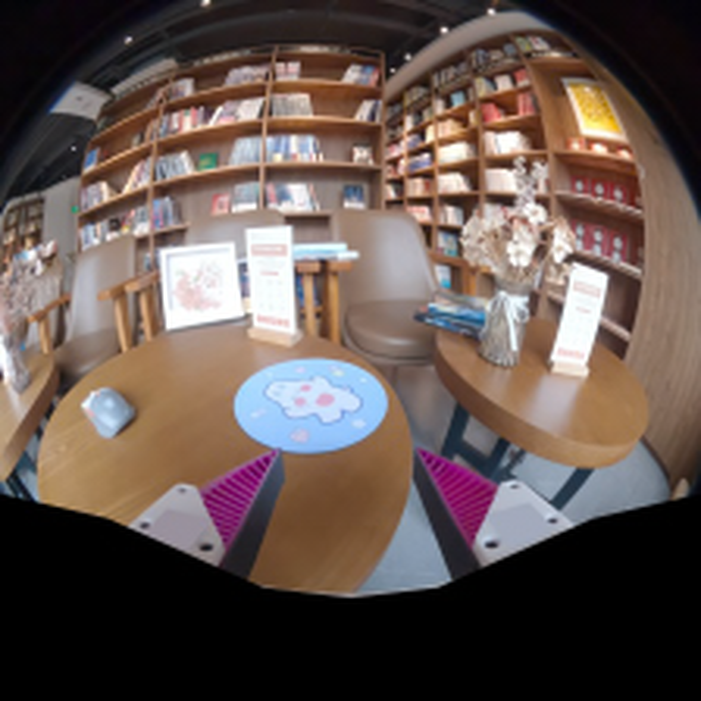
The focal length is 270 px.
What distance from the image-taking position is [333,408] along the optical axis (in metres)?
0.336

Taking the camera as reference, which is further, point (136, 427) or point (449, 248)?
point (449, 248)

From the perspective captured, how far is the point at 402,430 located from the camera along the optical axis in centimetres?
30.5

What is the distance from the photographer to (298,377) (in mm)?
397

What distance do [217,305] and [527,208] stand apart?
914mm

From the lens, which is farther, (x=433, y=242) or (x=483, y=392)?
(x=433, y=242)

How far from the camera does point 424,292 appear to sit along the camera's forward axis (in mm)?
1195

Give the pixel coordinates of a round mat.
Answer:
(311,402)

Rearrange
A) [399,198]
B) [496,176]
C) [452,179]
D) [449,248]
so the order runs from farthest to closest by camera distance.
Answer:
[399,198] > [449,248] > [452,179] > [496,176]

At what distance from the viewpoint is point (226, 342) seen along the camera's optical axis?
50.1 centimetres

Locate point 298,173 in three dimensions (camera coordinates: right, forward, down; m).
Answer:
(-0.398, 1.764, -1.348)

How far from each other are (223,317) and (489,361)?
2.660 feet

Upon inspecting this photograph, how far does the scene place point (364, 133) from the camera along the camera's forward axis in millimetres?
1680

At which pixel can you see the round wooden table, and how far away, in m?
(189,470), 0.227 m

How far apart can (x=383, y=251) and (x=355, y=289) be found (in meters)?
0.217

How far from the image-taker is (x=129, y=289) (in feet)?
2.077

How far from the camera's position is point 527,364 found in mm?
456

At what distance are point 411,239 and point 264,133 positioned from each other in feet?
4.307

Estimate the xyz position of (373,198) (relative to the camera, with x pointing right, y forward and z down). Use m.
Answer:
(0.183, 1.917, -1.181)
